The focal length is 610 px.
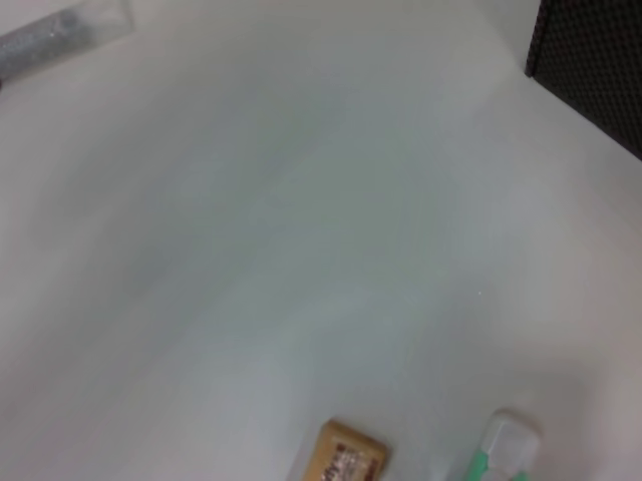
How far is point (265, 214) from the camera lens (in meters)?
0.22

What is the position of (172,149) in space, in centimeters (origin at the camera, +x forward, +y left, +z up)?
(22.8, 5.8, 3.5)

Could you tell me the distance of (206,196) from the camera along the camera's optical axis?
0.730ft

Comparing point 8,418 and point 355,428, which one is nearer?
point 355,428

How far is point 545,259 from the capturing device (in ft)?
0.64

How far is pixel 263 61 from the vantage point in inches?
8.85

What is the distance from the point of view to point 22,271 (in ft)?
0.77

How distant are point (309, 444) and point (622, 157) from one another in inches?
5.39

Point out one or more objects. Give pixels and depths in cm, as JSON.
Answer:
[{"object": "eraser", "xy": [345, 456], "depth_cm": 19.1}, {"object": "glue tube", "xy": [60, 35], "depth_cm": 23.7}]

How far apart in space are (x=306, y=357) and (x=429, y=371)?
41 mm

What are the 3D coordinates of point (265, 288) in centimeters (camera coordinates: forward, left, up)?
(21.3, 2.2, -1.6)

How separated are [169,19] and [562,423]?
200 millimetres

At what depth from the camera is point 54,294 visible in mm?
230

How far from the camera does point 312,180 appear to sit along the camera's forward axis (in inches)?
8.46

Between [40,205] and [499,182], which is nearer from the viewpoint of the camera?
[499,182]

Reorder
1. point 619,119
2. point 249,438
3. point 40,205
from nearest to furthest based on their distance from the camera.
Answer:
point 619,119, point 249,438, point 40,205

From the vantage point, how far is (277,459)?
0.670 feet

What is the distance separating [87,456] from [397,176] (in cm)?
14.8
